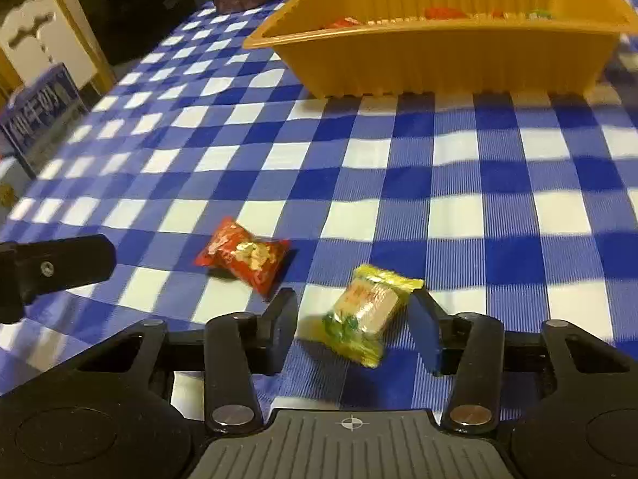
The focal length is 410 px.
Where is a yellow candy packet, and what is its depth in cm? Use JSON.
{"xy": [353, 326], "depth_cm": 15.0}
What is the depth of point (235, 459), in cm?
4.7
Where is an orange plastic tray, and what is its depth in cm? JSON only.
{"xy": [399, 51], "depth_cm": 25.6}
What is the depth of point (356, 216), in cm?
21.7
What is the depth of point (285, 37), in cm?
25.7
